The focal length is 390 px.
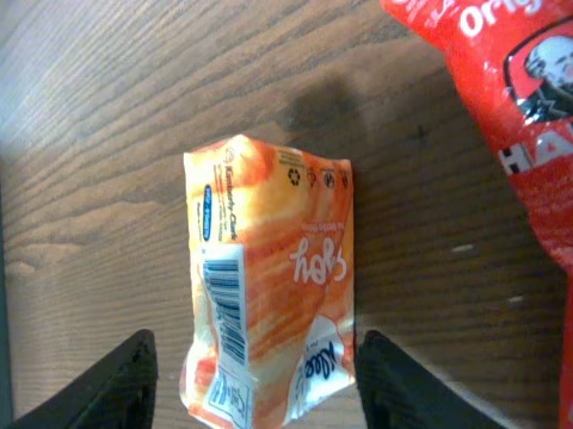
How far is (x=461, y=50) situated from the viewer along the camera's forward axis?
0.081 metres

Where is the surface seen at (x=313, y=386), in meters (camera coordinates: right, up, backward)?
(0.007, -0.048, -0.109)

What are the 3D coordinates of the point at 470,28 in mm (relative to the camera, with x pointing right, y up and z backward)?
(36, 36, -78)

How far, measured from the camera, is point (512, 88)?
7.7 cm

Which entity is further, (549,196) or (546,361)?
(546,361)

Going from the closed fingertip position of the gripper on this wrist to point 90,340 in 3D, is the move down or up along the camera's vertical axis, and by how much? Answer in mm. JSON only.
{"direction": "down", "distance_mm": 44}

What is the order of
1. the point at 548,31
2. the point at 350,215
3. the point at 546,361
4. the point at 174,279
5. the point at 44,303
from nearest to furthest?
the point at 548,31 → the point at 546,361 → the point at 350,215 → the point at 174,279 → the point at 44,303

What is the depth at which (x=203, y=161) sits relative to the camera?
0.098 metres

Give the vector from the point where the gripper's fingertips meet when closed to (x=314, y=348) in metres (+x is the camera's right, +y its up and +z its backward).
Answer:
(0.017, -0.004, -0.015)

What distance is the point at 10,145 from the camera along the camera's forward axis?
1.034 feet

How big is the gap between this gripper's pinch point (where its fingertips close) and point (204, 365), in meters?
0.016

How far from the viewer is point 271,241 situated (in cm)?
9.3

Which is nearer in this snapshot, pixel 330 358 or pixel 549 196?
pixel 549 196

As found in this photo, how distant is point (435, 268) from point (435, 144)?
0.036 meters

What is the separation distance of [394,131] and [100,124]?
0.593ft

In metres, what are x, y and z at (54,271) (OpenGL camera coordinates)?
(-0.164, -0.040, -0.260)

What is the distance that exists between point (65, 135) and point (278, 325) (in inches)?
9.15

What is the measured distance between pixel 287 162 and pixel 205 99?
0.092 m

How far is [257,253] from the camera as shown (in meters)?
0.091

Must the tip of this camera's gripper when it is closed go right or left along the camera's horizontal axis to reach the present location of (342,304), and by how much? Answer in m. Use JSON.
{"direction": "right", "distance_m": 0.026}

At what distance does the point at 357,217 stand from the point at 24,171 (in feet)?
0.948

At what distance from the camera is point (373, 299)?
0.417 feet

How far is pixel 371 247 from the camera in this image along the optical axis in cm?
12.8

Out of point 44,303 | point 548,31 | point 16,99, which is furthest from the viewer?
point 16,99

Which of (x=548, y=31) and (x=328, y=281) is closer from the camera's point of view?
(x=548, y=31)

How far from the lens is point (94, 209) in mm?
229

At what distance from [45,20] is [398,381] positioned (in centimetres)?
33.8
